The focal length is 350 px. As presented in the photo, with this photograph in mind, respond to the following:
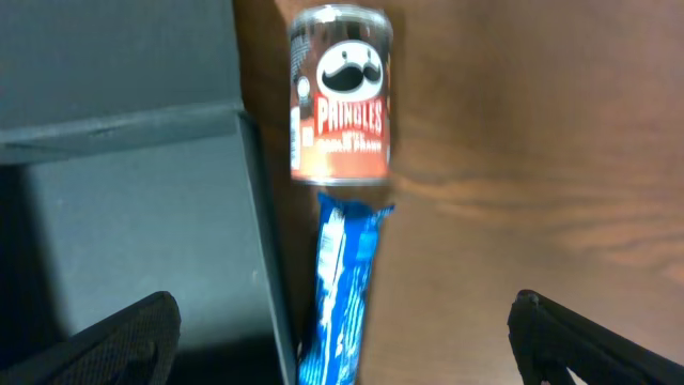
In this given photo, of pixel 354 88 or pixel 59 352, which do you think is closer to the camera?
pixel 59 352

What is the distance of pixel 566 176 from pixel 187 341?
34.0 cm

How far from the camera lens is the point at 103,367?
6.9 cm

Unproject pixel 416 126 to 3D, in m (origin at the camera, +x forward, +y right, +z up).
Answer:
(0.277, 0.062, 0.051)

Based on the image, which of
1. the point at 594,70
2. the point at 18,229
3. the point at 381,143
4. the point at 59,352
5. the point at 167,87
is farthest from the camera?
the point at 594,70

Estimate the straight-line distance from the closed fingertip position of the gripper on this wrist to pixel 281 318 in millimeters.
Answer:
144

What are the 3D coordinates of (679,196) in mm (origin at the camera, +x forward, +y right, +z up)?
(309, 306, -5)

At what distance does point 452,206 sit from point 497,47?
0.441 feet

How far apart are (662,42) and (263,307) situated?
0.403 m

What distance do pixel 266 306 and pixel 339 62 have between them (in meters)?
0.190

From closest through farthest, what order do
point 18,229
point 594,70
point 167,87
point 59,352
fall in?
point 59,352 < point 167,87 < point 18,229 < point 594,70

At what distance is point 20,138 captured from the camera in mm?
176

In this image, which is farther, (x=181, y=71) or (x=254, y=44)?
(x=254, y=44)

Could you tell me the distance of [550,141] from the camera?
0.291 meters

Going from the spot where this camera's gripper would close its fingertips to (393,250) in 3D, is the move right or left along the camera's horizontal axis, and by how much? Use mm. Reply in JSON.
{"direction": "right", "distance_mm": 45}

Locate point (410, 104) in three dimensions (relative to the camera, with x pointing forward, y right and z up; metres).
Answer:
(0.275, 0.057, 0.069)

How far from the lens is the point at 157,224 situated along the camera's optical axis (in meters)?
0.259

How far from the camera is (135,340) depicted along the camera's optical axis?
3.09 inches

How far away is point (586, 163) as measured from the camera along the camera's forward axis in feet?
0.973

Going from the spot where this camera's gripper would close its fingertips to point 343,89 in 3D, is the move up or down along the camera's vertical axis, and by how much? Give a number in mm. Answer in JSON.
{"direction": "up", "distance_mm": 94}

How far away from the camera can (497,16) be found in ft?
0.911

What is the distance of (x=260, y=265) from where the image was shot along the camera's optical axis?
0.271 m

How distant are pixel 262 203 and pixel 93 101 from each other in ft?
0.352

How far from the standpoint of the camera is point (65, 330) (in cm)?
25.7

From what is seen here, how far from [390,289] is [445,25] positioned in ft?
0.711

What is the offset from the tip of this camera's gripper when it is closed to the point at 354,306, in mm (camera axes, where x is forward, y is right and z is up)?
(146, 11, -45)
